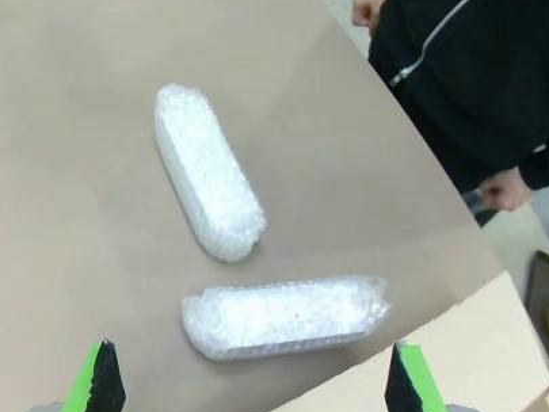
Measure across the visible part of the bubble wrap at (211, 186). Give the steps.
True span ≈ 17.8 cm
Opposite edges: (163, 90), (245, 255)
Apparent span = √((245 − 163)² + (255 − 90)²) = 184 px
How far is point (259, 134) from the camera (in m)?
0.553
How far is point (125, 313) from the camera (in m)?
0.457
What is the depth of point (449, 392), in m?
0.344
